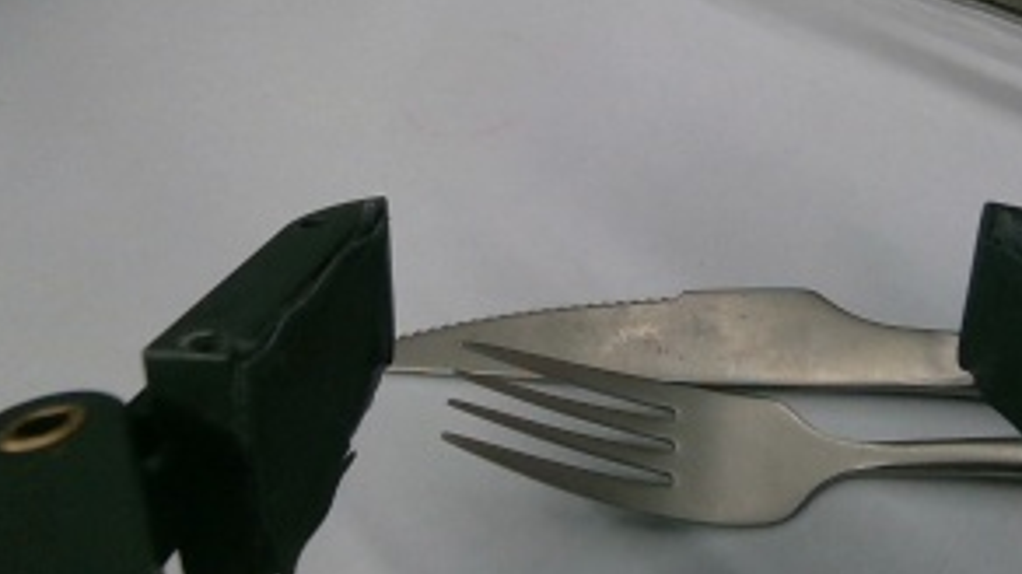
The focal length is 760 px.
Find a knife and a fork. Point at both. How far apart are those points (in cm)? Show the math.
Knife: pixel (775, 337), depth ≈ 14.3 cm
Fork: pixel (733, 460), depth ≈ 13.0 cm
Offset across the image ≈ 2.1 cm
Depth offset = 14.3 - 13.0 = 1.3 cm
Distance = √(offset across the image² + depth offset²) = √(2.1² + 1.3²) = 2.5 cm
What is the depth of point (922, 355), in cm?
13.6
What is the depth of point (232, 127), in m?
0.206
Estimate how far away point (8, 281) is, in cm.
18.2
